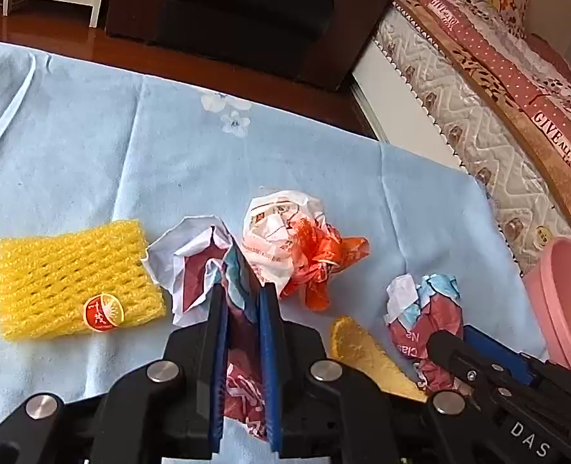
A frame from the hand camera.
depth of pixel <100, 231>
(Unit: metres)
0.182 metres
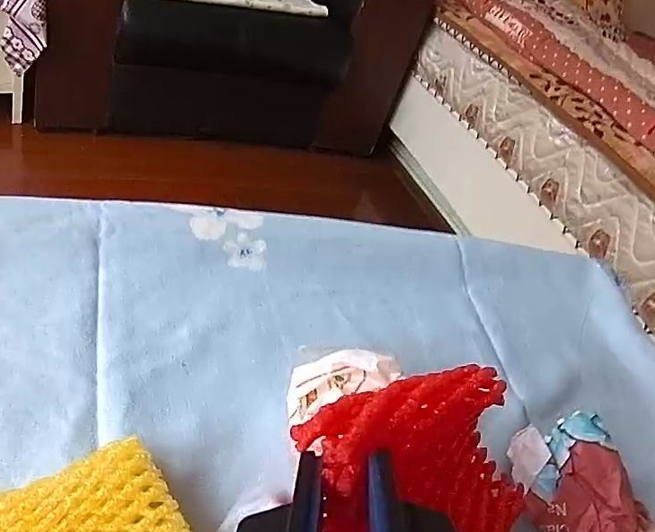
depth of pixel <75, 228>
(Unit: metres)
0.256 metres
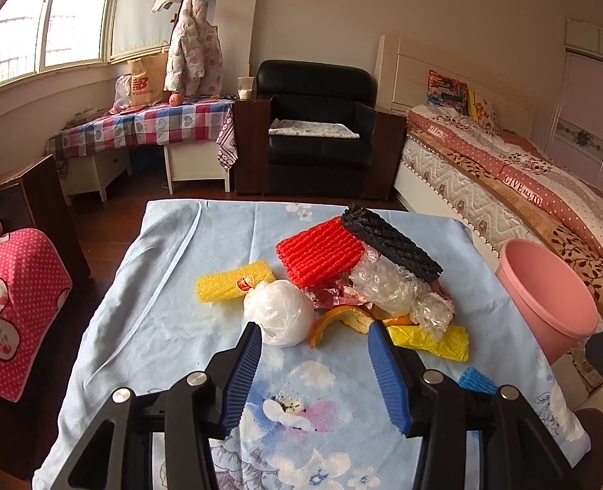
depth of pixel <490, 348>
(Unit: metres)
0.228 metres
